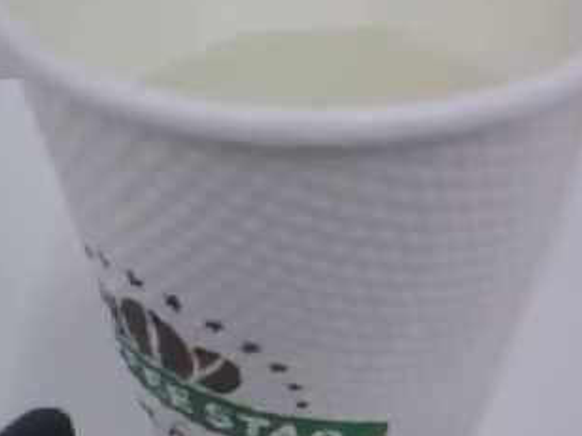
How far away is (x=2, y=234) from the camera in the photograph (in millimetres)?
242

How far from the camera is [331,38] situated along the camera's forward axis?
17.0 cm

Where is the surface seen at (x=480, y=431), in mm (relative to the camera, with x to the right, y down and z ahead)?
(39, 44, 191)

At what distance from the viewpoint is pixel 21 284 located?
0.747 feet

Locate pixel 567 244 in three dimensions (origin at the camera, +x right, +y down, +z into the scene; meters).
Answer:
(0.072, 0.007, 0.238)

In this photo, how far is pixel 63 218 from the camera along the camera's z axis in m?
0.248

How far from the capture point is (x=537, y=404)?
19.6 cm

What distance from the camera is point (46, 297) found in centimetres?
22.4

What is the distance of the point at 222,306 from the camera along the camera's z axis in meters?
0.107

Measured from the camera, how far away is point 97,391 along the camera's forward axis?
201mm

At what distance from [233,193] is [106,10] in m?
0.064

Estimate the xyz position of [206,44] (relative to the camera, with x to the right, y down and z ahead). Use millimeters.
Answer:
(-15, -31, 166)

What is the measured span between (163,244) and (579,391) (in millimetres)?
127

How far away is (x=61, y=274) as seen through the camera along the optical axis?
0.755ft
